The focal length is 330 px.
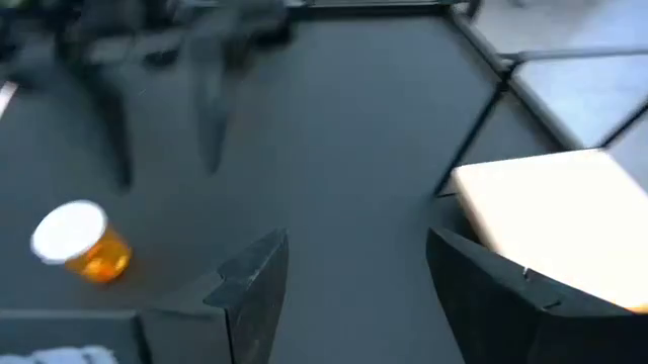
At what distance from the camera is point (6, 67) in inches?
6.43

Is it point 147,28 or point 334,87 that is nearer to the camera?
point 147,28

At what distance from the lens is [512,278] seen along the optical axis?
0.069 m

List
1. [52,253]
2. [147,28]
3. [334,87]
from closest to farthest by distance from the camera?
[147,28]
[52,253]
[334,87]

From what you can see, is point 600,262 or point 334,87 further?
point 334,87

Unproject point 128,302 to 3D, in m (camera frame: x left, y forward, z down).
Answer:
(0.173, 0.285, 0.104)

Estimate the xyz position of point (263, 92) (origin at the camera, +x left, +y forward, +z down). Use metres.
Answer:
(0.088, 0.468, -0.130)

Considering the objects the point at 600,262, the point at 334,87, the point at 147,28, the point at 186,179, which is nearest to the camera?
the point at 147,28

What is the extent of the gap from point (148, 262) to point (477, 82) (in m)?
0.525

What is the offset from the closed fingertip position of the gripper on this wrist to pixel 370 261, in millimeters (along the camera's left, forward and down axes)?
(-34, 218, 59)

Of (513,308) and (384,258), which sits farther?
(384,258)

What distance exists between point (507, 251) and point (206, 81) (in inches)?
11.12

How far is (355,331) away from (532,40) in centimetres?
287.1

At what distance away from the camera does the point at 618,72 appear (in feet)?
7.470

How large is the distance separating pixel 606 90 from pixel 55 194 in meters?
2.843

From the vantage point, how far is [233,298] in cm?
6.1

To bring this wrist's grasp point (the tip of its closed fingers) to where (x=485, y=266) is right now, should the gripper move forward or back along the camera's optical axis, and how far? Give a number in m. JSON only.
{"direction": "back", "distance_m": 0.034}

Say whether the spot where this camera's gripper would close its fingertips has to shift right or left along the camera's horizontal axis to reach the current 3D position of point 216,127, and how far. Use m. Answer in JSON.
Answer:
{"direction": "left", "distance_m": 0.072}

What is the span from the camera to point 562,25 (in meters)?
2.608

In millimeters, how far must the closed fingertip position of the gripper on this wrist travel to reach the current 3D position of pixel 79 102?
170

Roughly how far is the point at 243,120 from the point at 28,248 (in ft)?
0.839

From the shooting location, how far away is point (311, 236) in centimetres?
33.9

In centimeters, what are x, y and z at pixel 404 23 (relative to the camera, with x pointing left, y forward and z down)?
(-15.0, 62.2, -30.5)

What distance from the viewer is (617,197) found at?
1.120ft

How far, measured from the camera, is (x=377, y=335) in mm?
286

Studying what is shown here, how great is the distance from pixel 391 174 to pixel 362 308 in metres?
0.165

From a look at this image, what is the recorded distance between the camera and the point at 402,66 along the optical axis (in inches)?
21.16
